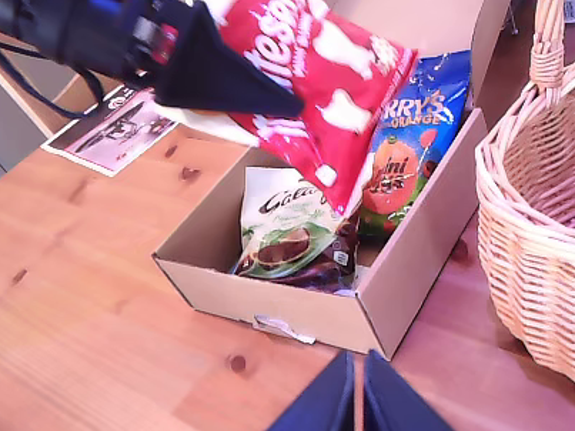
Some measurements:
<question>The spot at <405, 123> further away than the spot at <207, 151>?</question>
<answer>No</answer>
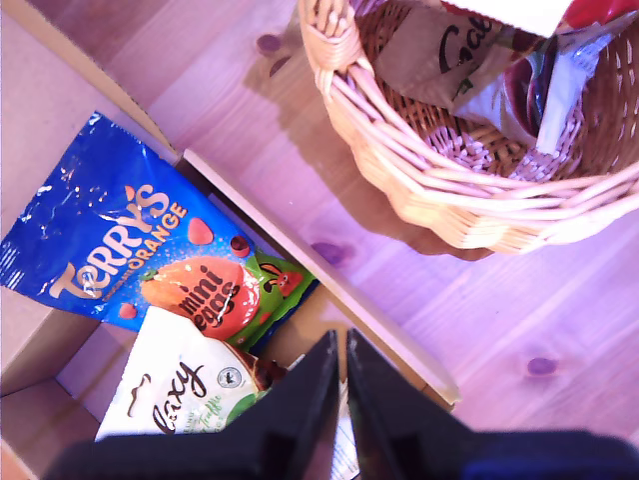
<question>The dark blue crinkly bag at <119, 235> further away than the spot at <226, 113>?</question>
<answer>No</answer>
